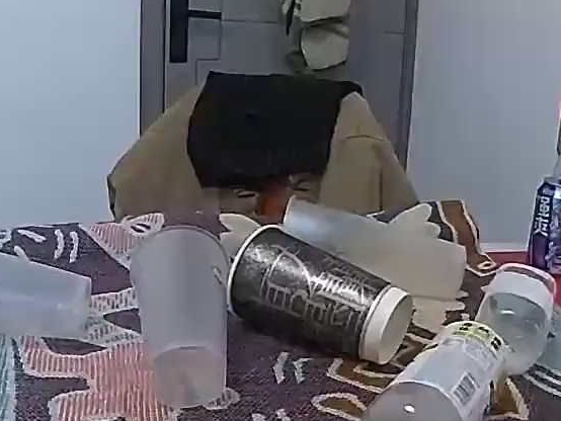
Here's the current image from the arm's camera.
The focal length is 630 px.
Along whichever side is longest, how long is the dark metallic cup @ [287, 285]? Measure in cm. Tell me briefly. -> 15.3 cm or so.
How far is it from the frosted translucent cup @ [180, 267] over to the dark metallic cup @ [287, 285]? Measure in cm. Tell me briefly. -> Looks like 8.6 cm.
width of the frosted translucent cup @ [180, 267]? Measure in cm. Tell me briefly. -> Somewhere near 6.4 cm.
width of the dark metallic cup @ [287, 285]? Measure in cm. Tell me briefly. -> Around 7.4 cm across.
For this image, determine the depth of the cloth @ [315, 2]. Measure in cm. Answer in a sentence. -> The depth is 167.3 cm.
